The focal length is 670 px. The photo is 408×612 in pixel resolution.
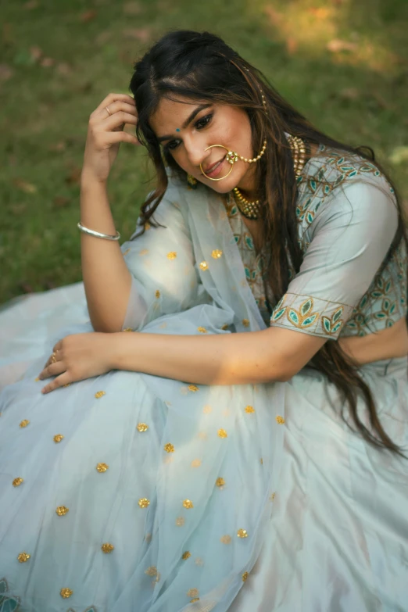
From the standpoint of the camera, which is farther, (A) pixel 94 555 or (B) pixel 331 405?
(B) pixel 331 405

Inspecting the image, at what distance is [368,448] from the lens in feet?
7.22

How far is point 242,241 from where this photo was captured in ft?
8.25

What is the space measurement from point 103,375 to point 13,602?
0.69m

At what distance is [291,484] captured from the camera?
2.07 metres

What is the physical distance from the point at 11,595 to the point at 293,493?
86cm

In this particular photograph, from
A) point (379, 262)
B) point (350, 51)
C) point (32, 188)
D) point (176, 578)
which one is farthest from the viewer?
point (350, 51)

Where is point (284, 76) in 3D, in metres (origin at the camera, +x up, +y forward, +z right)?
(1.84, 5.37, 0.65)

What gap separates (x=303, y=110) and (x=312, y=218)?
3063 millimetres

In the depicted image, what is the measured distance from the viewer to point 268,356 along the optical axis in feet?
6.82

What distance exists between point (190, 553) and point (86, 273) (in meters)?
1.04

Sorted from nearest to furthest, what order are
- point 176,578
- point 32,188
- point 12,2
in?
point 176,578, point 32,188, point 12,2

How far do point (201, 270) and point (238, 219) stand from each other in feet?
0.77

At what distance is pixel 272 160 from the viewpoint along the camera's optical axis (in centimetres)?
224

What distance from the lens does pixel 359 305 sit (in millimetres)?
2406

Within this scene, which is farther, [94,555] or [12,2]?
[12,2]

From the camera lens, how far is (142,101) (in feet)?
7.13

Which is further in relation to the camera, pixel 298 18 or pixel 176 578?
pixel 298 18

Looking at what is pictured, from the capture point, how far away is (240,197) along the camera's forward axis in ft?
8.11

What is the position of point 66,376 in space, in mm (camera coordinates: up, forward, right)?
(-227, 2166, -442)

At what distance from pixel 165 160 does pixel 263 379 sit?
0.92m

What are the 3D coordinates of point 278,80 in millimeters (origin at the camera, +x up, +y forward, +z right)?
(1781, 5297, 588)

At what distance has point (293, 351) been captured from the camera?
208 centimetres
